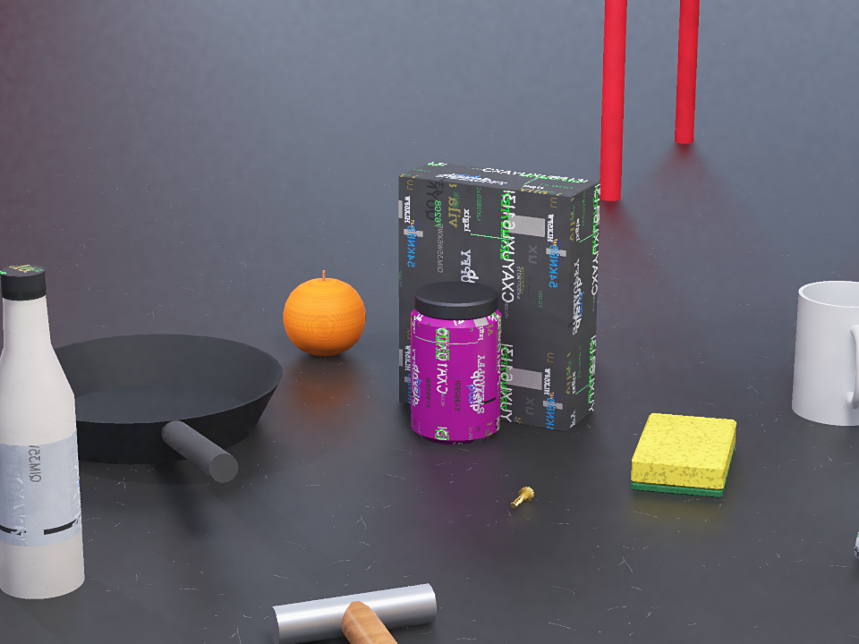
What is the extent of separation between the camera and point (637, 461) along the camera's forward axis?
154.5 centimetres

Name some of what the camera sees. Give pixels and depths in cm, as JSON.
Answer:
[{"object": "box", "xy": [527, 272], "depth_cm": 165.5}, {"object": "bolt", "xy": [523, 496], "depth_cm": 152.0}]

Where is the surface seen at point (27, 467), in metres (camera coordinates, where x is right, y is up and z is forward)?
(-0.276, -0.100, 1.330)

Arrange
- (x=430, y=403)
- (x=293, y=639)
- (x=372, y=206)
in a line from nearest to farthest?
(x=293, y=639), (x=430, y=403), (x=372, y=206)

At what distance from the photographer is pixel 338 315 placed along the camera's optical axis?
6.039 feet

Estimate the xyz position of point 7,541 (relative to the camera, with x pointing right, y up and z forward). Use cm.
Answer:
(-29.4, -15.3, 135.2)

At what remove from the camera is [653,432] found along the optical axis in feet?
5.261

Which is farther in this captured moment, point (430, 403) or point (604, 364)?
point (604, 364)

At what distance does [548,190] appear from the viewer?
1.634 meters

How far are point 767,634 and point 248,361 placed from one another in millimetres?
620

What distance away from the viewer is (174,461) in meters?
1.611

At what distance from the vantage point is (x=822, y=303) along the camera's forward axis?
1675 mm

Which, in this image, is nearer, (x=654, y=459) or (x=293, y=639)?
(x=293, y=639)

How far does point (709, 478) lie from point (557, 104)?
1.649m

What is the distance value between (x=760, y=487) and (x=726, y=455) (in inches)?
1.51

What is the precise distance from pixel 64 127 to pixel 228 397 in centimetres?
128.7

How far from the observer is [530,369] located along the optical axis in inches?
66.09

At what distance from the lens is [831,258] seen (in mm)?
2225
